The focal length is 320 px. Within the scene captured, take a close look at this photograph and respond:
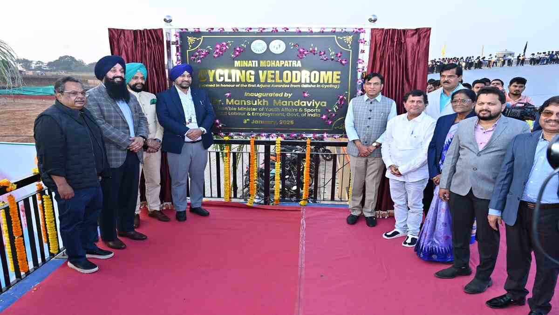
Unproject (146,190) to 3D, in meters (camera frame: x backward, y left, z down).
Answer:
(-3.44, 1.42, 0.35)

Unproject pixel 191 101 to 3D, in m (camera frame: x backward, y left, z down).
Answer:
(-3.29, 0.90, -0.57)

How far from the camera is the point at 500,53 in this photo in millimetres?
9648

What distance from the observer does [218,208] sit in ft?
12.2

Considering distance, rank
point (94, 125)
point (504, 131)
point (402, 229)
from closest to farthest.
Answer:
point (504, 131)
point (94, 125)
point (402, 229)

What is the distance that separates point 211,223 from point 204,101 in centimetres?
126

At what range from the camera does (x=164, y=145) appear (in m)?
3.24

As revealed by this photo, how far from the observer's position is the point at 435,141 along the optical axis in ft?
8.41

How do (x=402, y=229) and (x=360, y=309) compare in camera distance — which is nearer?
(x=360, y=309)

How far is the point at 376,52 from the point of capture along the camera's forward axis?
3322 millimetres

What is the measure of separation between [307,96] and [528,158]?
7.11ft

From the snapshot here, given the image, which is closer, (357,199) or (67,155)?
(67,155)

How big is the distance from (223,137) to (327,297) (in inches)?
84.8

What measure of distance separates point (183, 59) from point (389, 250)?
2.83m

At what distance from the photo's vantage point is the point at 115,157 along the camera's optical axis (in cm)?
265

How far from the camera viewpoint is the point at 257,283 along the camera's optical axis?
7.59ft

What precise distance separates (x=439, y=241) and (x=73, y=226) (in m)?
2.74

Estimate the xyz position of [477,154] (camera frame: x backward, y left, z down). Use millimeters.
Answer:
(-2033, -1250, -21)

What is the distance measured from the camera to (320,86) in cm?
349

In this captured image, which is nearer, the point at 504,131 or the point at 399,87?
the point at 504,131

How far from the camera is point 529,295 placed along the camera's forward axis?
7.15 feet

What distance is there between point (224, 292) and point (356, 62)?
257 cm

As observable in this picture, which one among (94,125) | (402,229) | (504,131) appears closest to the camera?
(504,131)
